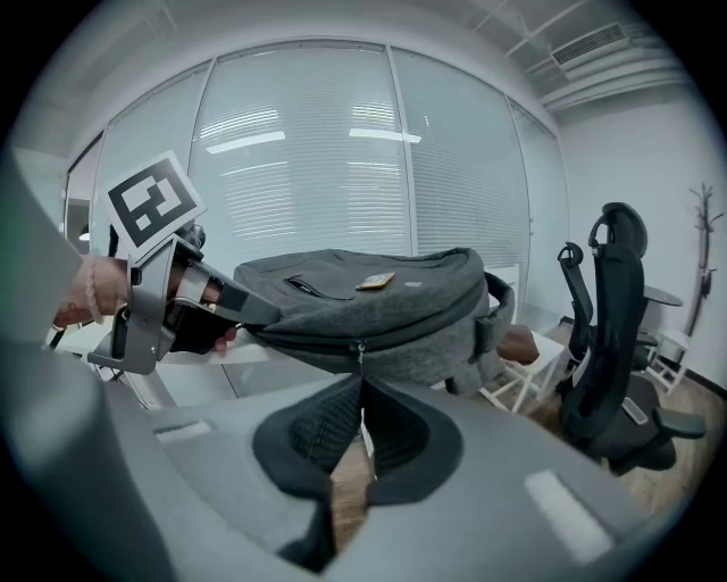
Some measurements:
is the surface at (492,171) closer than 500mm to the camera No.
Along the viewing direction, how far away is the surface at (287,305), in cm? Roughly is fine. Approx. 21cm.
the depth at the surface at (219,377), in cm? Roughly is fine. Approx. 73cm.
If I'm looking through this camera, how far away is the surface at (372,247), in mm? Approx. 796mm.
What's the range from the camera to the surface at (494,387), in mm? Approx. 994mm.
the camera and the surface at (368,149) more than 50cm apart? Yes.
